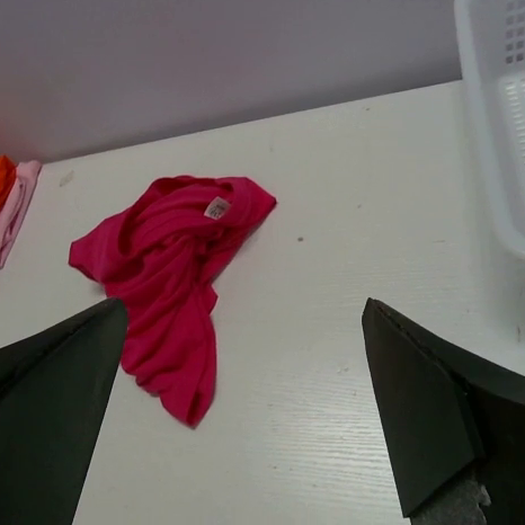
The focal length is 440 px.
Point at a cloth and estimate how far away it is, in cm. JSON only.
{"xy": [158, 254], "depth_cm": 46.6}
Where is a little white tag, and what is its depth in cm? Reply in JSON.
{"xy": [219, 206], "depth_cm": 50.0}
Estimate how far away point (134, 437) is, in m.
0.431
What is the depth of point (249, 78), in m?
0.594
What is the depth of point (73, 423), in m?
0.109
